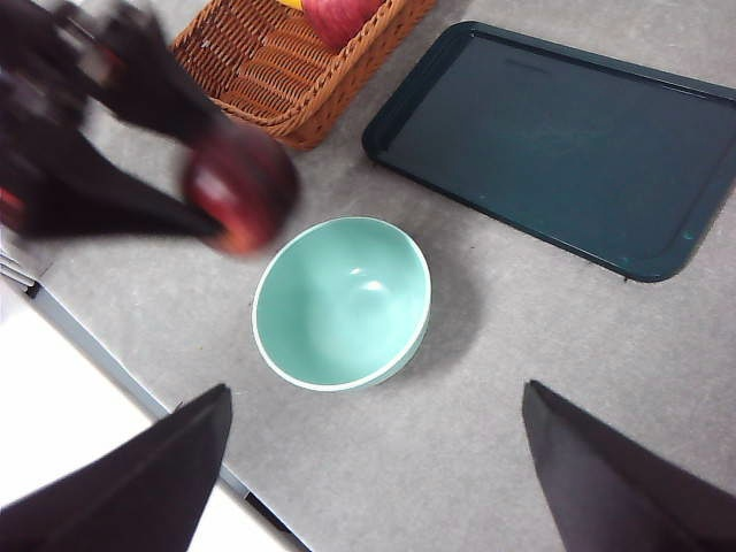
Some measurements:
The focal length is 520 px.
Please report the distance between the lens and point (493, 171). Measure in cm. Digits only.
40.1

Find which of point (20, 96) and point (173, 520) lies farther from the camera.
point (20, 96)

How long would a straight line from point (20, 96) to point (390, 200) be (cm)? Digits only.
27.2

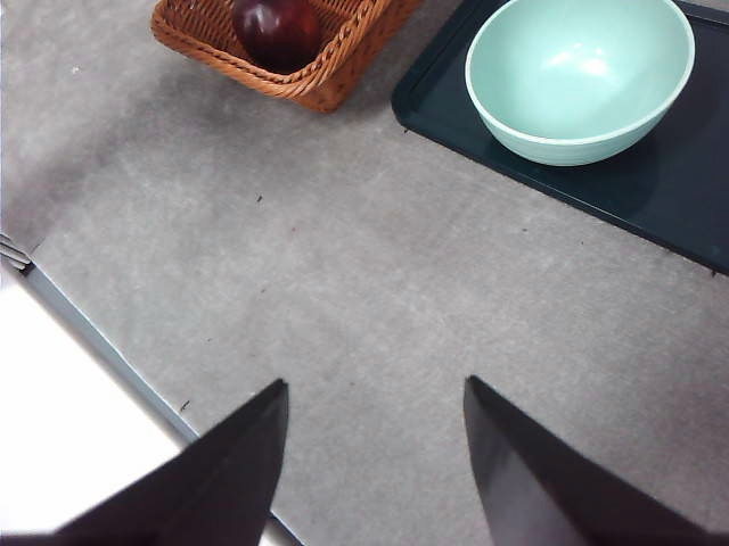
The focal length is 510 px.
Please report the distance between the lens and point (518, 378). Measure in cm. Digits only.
28.9

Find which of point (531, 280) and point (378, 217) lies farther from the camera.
point (378, 217)

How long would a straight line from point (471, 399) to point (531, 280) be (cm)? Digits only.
21.2

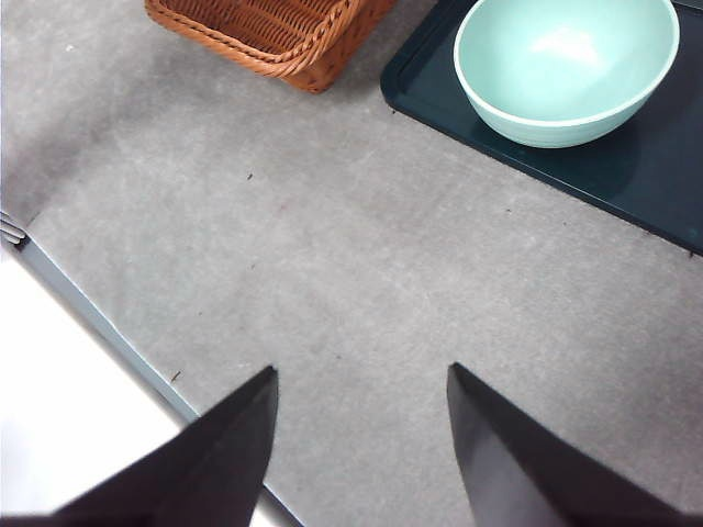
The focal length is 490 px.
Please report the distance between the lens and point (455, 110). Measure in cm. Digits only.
35.8

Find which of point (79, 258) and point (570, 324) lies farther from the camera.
point (79, 258)

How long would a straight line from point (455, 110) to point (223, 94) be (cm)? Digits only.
20.6

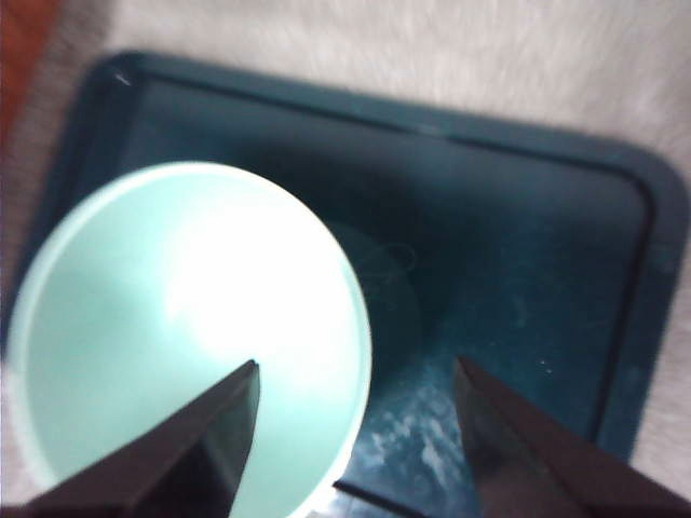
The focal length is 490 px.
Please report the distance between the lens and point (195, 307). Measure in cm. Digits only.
20.8

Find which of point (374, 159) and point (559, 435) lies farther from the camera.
point (374, 159)

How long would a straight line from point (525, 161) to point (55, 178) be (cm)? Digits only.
21.5

